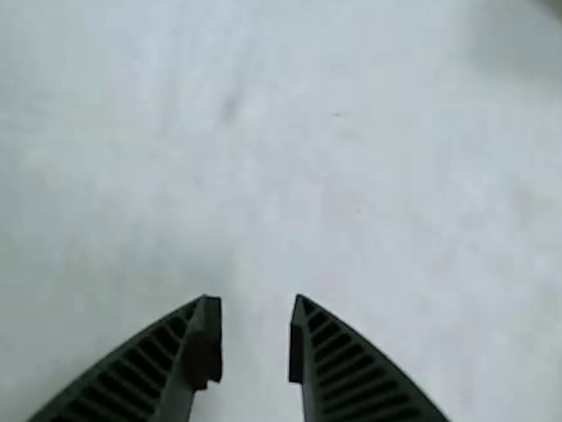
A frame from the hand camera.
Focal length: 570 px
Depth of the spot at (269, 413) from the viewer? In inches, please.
Estimated at 5.9 inches.

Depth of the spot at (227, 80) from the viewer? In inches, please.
Estimated at 7.2 inches.

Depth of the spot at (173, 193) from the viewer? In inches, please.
Estimated at 6.6 inches.

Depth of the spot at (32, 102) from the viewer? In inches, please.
Estimated at 6.9 inches.

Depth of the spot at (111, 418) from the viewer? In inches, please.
Estimated at 3.6 inches.

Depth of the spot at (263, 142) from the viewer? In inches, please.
Estimated at 6.9 inches.

